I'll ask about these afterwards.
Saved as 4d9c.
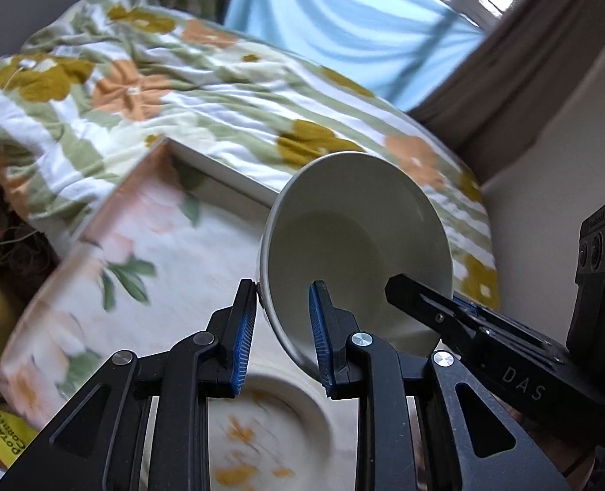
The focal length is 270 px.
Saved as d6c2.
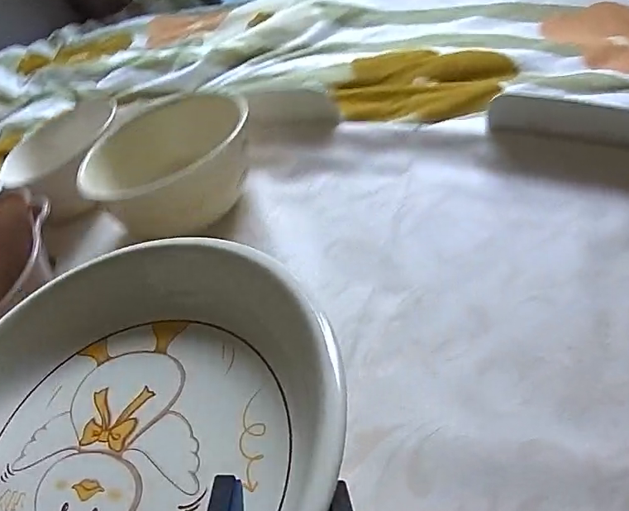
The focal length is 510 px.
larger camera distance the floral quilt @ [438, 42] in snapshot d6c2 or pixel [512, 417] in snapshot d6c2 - the floral quilt @ [438, 42] in snapshot d6c2
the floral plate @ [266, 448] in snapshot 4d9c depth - 22 cm
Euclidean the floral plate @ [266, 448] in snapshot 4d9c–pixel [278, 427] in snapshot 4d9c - 3 cm
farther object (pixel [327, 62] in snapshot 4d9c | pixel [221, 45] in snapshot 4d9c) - pixel [327, 62] in snapshot 4d9c
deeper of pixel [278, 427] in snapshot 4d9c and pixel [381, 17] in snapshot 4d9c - pixel [381, 17] in snapshot 4d9c
